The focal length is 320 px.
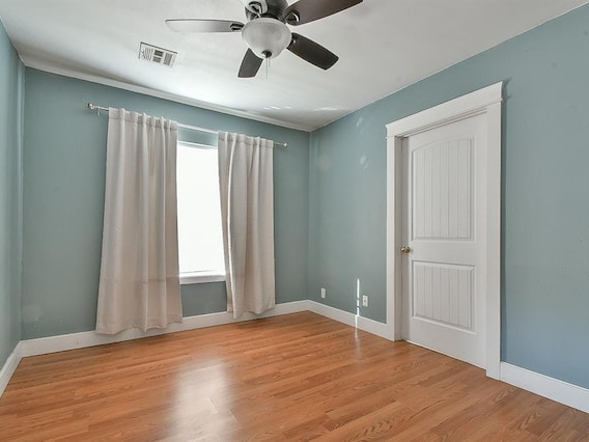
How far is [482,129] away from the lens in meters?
2.50

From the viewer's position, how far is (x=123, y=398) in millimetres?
2052

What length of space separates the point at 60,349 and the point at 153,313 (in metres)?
0.78

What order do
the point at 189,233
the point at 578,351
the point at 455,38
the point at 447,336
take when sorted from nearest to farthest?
the point at 578,351, the point at 455,38, the point at 447,336, the point at 189,233

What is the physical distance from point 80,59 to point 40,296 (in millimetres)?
2032

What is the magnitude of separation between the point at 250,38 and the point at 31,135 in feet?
7.52

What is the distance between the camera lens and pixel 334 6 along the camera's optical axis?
1.59 m

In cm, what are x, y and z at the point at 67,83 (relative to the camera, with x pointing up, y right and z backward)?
(124, -205, -290)

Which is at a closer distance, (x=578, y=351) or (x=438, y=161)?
(x=578, y=351)

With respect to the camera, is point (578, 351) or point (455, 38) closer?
point (578, 351)

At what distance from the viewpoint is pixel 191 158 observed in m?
3.59

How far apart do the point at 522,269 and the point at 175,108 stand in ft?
11.4

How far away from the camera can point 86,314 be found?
9.66ft

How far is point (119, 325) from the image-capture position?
299 centimetres

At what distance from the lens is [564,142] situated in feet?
6.58

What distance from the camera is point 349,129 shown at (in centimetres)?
376

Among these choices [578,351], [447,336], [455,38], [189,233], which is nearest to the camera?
[578,351]

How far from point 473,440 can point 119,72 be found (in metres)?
3.72

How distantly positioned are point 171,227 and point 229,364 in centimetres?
148

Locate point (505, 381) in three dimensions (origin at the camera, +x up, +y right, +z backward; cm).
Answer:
(-114, 150, -224)

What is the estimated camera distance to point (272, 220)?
3.94 meters

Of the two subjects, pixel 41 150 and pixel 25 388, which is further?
pixel 41 150

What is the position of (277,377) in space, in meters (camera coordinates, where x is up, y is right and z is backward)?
(-1.16, -0.13, -2.36)
